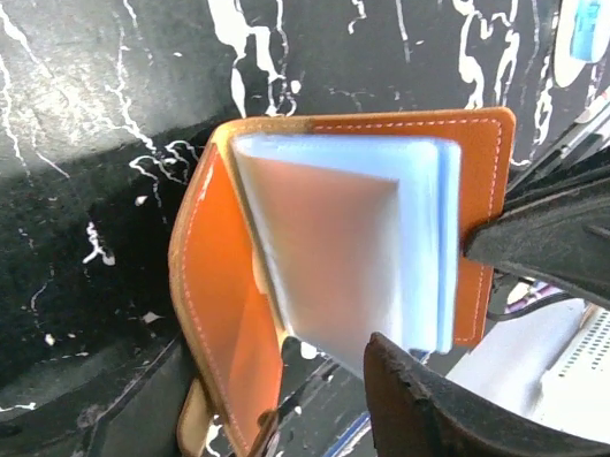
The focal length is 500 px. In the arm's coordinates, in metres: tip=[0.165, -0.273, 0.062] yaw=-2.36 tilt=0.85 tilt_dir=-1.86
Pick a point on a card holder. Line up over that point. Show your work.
Card holder: pixel (246, 302)
Where the gripper would land: (246, 316)
Error right in the image ≈ 0.004 m
Error up in the image ≈ 0.002 m
Image right, in the arm's axes = (cos(yaw), sin(yaw)) = (cos(-2.36), sin(-2.36)) = (-0.710, -0.704)
Image up, in the arm's axes = (-sin(yaw), cos(yaw)) = (0.704, -0.710)
Move = error right × image right + error up × image up = 0.004 × (-0.710, -0.704) + 0.002 × (0.704, -0.710) = (-0.001, -0.004) m
Goal = tip + move = (0.165, -0.273) + (-0.001, -0.004) = (0.164, -0.277) m
Length of the move = √((-0.001)² + (-0.004)²) = 0.004 m
Lined up already (within 0.02 m)? 0.004 < 0.02, so yes
